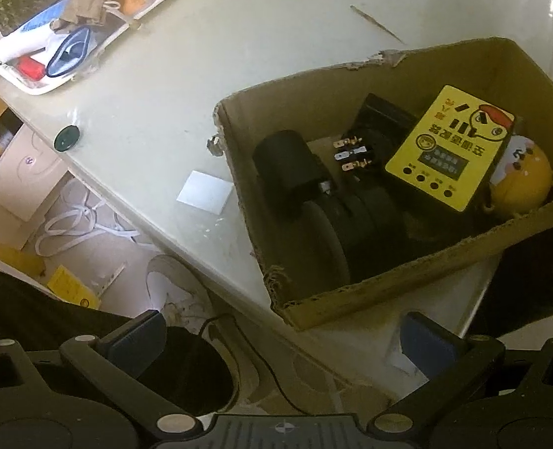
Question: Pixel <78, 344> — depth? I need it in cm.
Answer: Somewhere near 8.8 cm.

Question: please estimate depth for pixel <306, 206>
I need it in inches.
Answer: Roughly 8.0 in from the viewpoint.

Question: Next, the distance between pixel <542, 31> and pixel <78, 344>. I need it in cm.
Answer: Roughly 54.5 cm.

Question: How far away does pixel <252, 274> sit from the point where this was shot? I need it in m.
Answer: I'd estimate 0.249 m.

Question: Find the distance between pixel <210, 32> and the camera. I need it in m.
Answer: About 0.359 m.

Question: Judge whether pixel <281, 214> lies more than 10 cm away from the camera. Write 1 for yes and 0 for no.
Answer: 1

